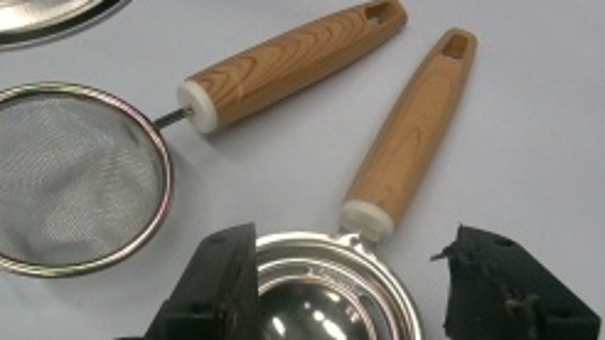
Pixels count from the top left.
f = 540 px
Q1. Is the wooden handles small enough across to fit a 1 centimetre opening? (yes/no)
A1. No

